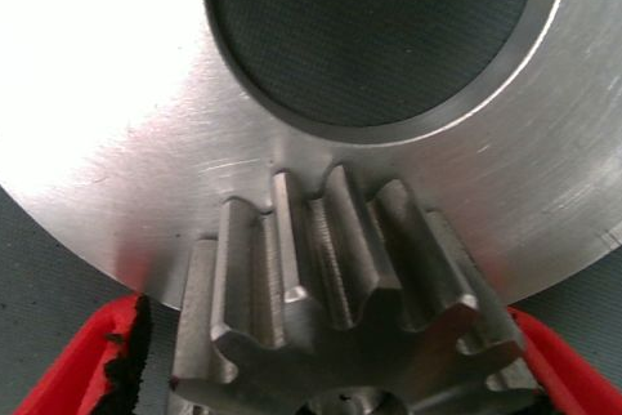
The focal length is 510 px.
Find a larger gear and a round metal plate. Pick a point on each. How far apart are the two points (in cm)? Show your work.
Larger gear: at (347, 361), depth ≈ 6.4 cm
Round metal plate: at (49, 7), depth ≈ 6.5 cm
Offset across the image ≈ 6.0 cm
Depth offset = 6.5 − 6.4 = 0.1 cm
Distance = √(offset across the image² + depth offset²) = √(6.0² + 0.1²) = 6.0 cm
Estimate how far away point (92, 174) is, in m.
0.079
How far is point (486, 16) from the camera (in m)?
0.078
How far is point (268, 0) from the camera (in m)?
0.075
